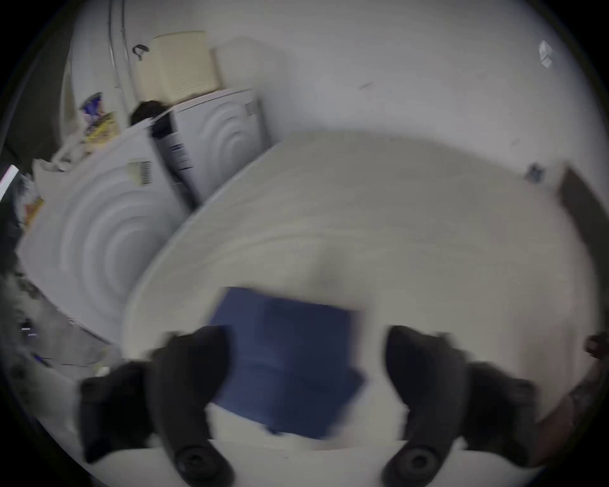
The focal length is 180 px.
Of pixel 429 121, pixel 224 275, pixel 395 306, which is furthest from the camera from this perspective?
pixel 429 121

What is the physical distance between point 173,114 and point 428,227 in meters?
0.845

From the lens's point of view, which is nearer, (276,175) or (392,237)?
(392,237)

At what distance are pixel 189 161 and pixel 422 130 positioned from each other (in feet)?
3.716

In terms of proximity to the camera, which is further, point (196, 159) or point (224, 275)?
point (196, 159)

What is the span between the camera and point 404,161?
0.563 m

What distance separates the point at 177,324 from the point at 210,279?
0.116 m

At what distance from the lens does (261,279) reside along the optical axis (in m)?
0.316

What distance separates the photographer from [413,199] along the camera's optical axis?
1.332 feet

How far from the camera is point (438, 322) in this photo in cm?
21.7

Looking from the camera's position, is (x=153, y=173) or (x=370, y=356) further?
(x=153, y=173)

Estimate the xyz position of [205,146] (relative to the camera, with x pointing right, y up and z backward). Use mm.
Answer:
(-398, 390, -586)

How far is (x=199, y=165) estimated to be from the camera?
0.588 m

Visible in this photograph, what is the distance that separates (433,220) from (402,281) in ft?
0.644

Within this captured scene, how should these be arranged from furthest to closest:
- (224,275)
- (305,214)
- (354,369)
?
(305,214)
(224,275)
(354,369)

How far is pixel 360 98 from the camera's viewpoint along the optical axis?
28.76 inches

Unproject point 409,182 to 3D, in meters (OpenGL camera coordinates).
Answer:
(0.310, 0.185, -0.462)

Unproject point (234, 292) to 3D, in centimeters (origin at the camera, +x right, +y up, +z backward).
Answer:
(-11.9, -8.2, -28.2)

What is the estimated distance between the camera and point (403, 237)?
1.095 feet

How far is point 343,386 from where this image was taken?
0.177m

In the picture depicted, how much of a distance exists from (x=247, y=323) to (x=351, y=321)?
155 millimetres

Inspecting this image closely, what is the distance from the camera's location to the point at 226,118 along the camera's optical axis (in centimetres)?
63.7

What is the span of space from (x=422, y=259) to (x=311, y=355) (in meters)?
0.258
